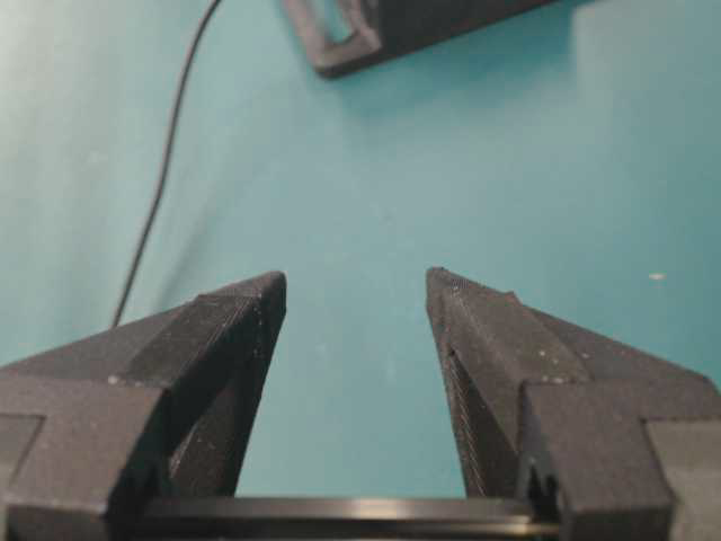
Between point (581,294) and point (124,384), the one that comes first in depth is point (124,384).
Point (136,123) sits 37.3 cm from the camera.
The distance from the camera to point (122,358) is 9.1 cm.
In camera coordinates, point (300,473) has a depth of 27.8 cm.
